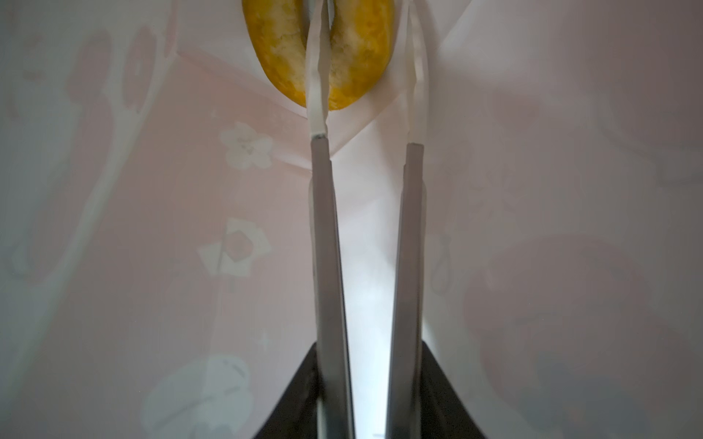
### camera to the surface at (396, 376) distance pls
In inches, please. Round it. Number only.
3

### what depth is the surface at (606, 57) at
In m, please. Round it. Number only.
0.12

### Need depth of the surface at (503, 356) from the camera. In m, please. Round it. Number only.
0.14

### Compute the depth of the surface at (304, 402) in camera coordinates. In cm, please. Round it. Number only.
7

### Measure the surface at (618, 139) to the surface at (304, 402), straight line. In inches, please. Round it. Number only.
7

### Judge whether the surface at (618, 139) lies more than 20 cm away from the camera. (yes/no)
no

